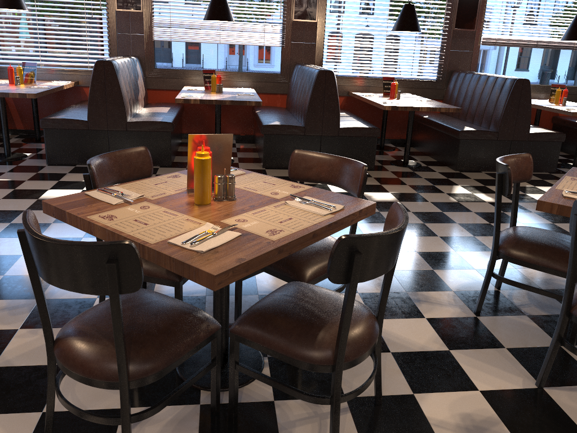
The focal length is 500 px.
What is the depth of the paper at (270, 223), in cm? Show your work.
Edges: (222, 221), (332, 215)
True span ≈ 41.5 cm
Span in pixels = √((332 - 222)² + (221 - 215)²) = 110 px
Depth = focal length · true span / span in pixels = 500 · 41.5 / 110 = 188.6 cm
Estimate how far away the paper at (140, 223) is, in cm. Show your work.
Edges: (89, 217), (205, 222)
True span ≈ 41.9 cm
Span in pixels = √((205 - 89)² + (222 - 217)²) = 116 px
Depth = focal length · true span / span in pixels = 500 · 41.9 / 116 = 180.6 cm
